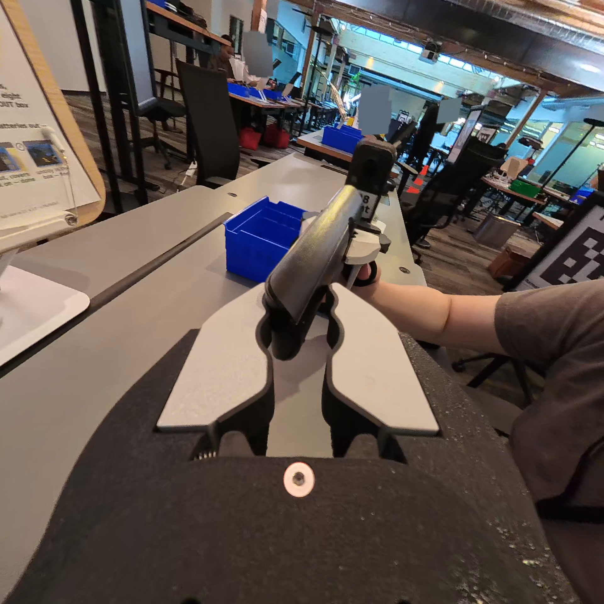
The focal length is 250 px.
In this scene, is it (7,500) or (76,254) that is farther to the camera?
(76,254)

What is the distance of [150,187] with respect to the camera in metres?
2.237

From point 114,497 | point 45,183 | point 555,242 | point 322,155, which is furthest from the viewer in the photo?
point 322,155

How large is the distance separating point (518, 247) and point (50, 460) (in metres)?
5.244

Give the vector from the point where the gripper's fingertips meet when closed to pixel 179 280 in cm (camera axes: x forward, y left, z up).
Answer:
(31.2, 22.0, 3.0)

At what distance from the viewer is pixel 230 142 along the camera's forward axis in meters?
1.430

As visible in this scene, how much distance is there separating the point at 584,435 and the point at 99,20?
2940 mm

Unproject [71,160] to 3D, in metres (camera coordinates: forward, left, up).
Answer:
(0.287, 0.262, 0.160)

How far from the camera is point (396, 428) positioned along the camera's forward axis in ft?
0.206

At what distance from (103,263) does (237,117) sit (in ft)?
14.268

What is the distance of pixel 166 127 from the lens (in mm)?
2640

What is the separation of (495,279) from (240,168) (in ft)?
11.387

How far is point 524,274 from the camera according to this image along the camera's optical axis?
748 millimetres

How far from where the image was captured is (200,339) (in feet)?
0.290

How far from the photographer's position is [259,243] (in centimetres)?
44.6

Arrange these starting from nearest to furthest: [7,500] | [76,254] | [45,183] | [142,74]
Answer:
[7,500] → [45,183] → [76,254] → [142,74]

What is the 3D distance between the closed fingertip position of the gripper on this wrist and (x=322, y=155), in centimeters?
202.8

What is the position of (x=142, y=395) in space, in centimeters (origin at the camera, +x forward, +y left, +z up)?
(6.9, 4.3, -2.5)

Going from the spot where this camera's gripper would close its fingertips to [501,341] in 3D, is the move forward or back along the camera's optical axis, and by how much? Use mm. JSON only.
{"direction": "forward", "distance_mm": 248}

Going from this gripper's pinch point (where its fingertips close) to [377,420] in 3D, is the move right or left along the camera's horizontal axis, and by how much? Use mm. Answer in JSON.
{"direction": "right", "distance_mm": 20}

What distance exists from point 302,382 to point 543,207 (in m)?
5.368

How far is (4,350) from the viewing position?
28.6 centimetres

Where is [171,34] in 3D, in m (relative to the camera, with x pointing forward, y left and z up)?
(1.815, 0.932, 1.917)

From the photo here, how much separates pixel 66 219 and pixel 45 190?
0.103 ft

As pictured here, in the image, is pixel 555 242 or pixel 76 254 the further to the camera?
pixel 555 242

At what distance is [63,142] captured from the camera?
281 millimetres

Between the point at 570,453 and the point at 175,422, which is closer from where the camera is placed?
the point at 175,422
